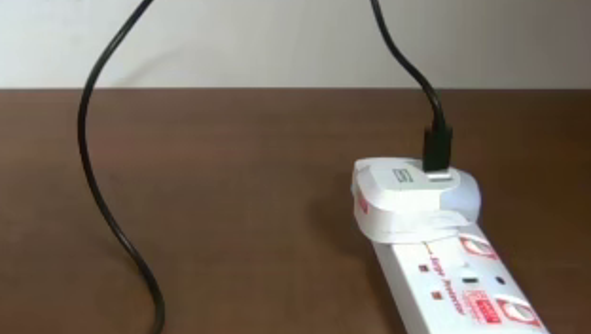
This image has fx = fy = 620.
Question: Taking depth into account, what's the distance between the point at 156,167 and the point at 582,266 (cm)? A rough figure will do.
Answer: 30

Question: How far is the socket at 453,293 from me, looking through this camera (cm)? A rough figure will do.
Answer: 33

